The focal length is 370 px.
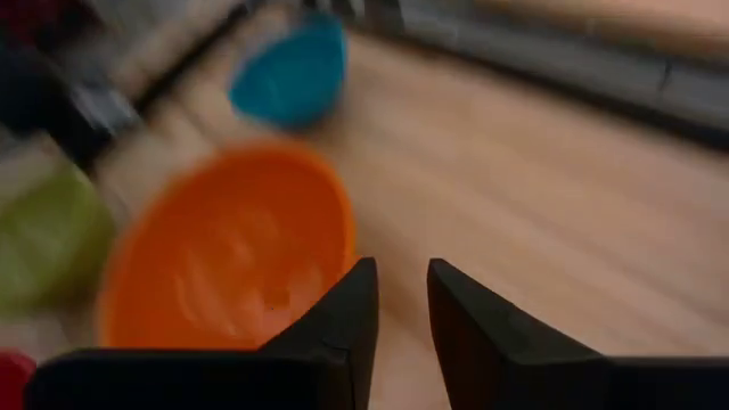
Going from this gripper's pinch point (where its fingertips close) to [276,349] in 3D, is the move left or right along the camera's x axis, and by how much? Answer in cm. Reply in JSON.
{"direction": "left", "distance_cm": 2.5}

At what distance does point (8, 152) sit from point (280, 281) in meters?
0.611

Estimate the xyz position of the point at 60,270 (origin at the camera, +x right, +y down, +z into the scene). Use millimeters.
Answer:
(-303, 63, 362)

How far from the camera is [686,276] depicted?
0.274 meters

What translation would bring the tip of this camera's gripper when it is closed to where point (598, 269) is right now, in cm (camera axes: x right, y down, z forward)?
(17.6, 3.1, 18.4)

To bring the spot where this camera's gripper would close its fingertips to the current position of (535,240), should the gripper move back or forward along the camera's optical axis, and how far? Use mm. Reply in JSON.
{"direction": "forward", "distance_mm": 209}

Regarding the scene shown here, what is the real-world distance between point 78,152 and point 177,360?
643mm

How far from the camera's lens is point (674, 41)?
0.343m

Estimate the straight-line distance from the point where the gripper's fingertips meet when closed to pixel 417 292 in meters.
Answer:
0.228

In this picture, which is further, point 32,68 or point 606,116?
point 32,68

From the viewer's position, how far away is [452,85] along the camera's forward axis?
42.5cm

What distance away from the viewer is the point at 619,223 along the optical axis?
30.5 cm

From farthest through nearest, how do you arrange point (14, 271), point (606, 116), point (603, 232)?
1. point (14, 271)
2. point (606, 116)
3. point (603, 232)

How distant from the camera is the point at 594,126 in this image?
1.152 ft

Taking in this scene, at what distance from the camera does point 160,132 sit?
1.789 ft

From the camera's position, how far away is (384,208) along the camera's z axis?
37.5cm

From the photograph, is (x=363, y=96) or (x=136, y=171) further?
(x=136, y=171)

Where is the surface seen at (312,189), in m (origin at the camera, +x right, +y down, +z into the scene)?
(-0.046, -0.015, 0.318)

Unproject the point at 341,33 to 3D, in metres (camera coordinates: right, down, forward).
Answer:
(-0.029, -0.200, 0.424)

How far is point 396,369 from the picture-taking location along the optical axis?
302 mm

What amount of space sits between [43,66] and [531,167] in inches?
24.10

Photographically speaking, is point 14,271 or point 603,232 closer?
point 603,232

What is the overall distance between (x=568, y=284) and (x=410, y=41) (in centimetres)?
34.9

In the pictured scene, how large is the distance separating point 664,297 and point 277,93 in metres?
0.460

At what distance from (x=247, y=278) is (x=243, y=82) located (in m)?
0.247

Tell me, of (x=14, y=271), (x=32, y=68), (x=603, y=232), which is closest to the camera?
(x=603, y=232)

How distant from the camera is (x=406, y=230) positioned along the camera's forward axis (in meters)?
0.357
